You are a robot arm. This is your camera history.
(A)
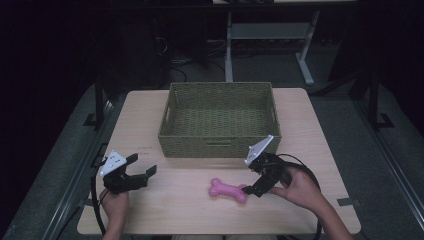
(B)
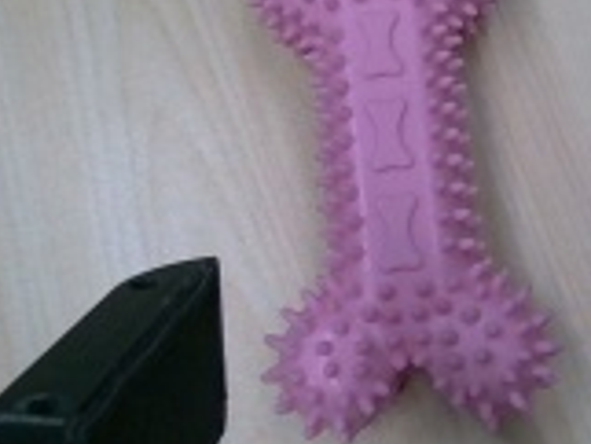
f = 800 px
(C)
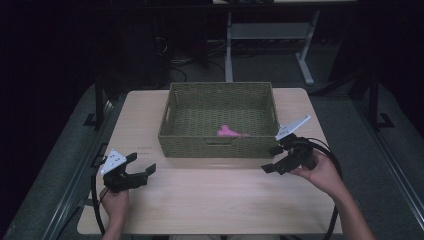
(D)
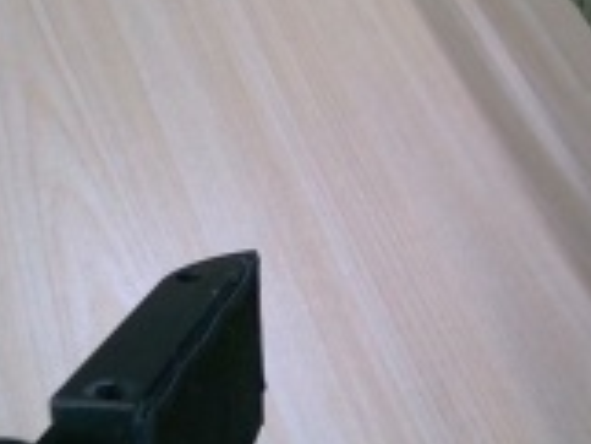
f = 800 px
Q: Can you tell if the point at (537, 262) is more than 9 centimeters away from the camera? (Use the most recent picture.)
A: yes
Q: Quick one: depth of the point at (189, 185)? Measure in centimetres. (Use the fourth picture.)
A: about 26 centimeters
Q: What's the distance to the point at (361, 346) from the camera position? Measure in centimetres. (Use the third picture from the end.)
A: about 15 centimeters
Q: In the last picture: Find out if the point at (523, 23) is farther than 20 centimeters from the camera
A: yes
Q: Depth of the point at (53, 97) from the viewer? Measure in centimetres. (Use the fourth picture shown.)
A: about 29 centimeters
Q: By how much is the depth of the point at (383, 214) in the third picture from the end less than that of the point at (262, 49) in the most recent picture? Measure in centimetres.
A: 11 centimeters
